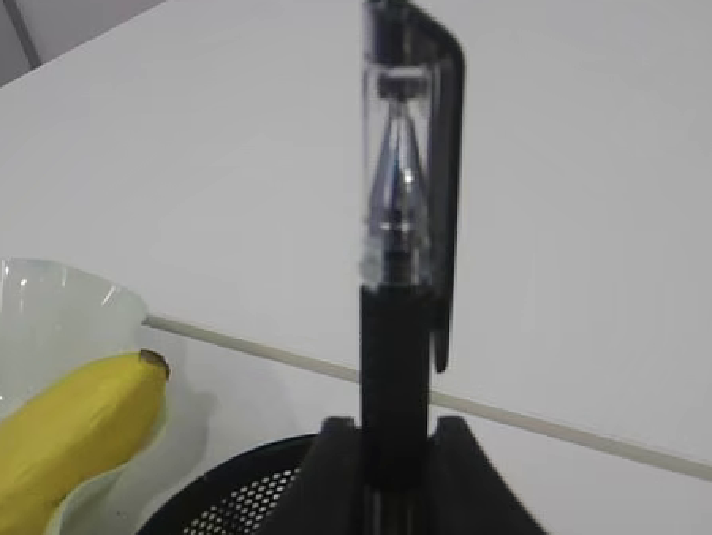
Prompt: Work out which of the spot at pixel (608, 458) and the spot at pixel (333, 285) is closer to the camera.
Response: The spot at pixel (608, 458)

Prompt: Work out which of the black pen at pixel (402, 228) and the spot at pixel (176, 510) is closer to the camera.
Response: The black pen at pixel (402, 228)

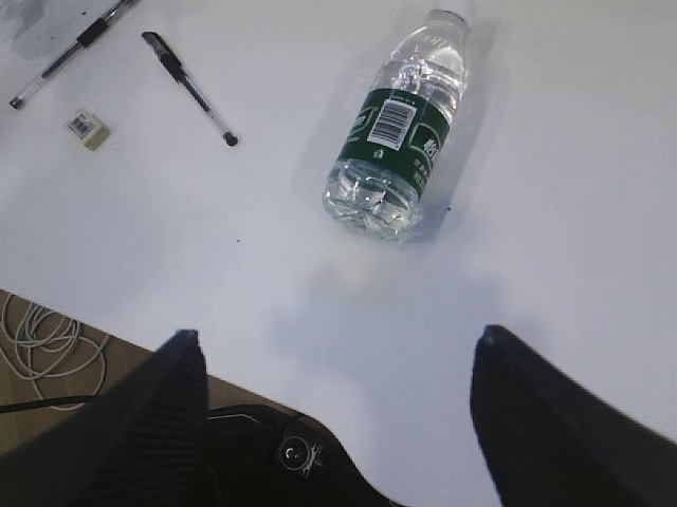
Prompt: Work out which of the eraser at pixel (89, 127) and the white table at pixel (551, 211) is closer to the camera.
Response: The white table

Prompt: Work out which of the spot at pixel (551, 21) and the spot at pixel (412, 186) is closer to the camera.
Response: The spot at pixel (412, 186)

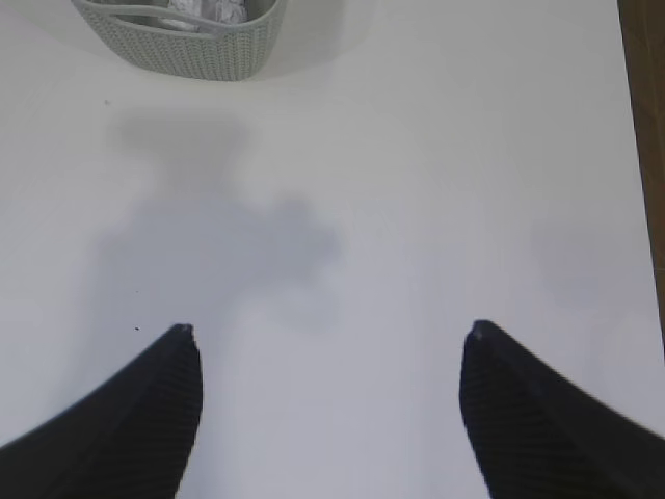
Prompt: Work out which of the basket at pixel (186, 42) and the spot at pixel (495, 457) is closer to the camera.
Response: The spot at pixel (495, 457)

